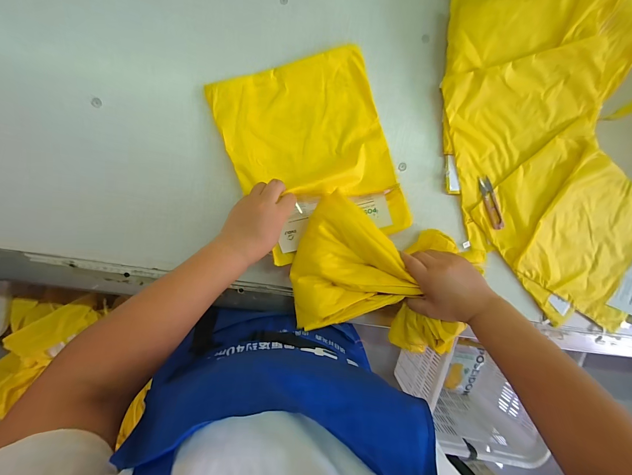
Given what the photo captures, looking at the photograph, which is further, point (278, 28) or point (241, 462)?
point (278, 28)

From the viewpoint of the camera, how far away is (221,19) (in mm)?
445

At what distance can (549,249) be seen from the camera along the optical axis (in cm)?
54.9

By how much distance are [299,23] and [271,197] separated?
0.30 meters

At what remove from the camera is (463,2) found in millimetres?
439

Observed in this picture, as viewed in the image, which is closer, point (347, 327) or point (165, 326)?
point (165, 326)

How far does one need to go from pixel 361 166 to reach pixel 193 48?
1.058 feet

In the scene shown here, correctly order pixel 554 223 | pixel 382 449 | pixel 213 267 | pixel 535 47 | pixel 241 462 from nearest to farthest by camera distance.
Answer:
1. pixel 241 462
2. pixel 382 449
3. pixel 213 267
4. pixel 535 47
5. pixel 554 223

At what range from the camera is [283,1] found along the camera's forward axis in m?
0.45

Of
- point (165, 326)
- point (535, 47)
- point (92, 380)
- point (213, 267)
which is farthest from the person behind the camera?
point (535, 47)

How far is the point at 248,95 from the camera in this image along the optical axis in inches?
17.61

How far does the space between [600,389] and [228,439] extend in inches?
14.18

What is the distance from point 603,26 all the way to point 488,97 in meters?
0.19

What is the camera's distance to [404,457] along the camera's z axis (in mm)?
187

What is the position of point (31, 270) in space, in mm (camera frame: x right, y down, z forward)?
(-438, 50, 435)

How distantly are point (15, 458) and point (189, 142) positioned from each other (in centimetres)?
38.9

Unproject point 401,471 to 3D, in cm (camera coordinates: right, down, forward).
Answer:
(5.4, 14.8, 17.9)

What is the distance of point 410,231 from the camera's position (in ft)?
1.70

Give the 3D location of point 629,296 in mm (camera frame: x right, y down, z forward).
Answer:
(666, 124, 601)

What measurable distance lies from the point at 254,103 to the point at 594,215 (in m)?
0.67

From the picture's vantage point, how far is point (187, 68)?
445mm

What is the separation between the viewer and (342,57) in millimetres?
459

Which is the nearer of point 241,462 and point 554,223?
point 241,462
